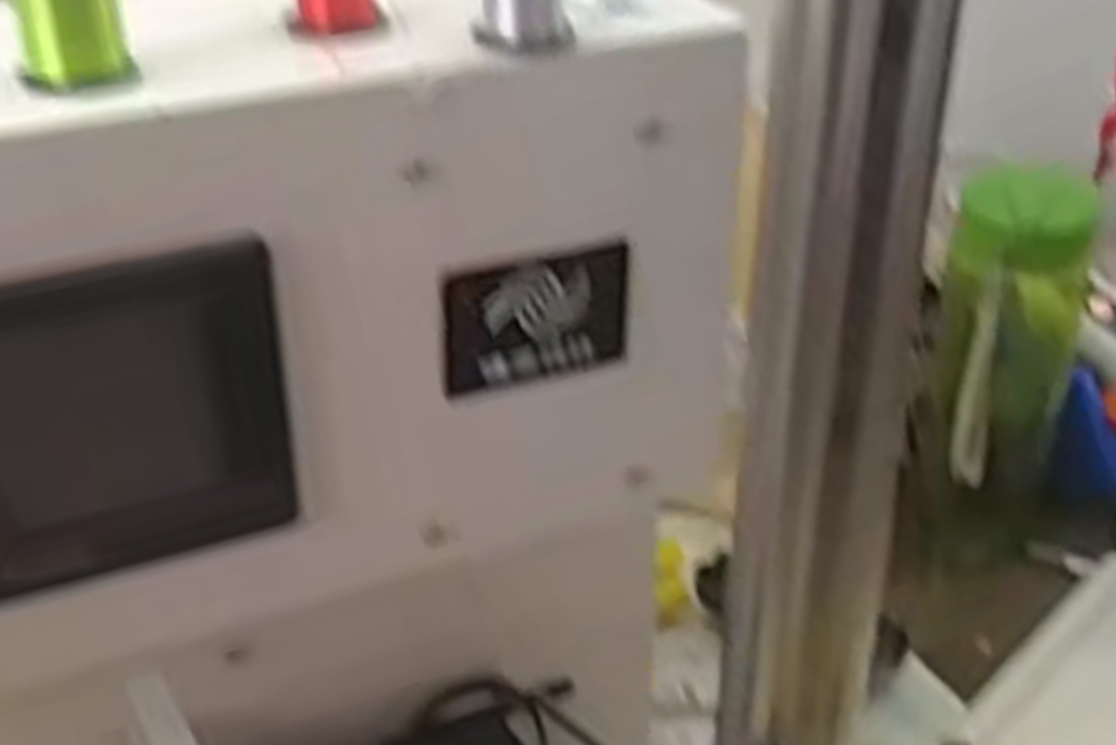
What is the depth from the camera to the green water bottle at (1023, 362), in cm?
77.3
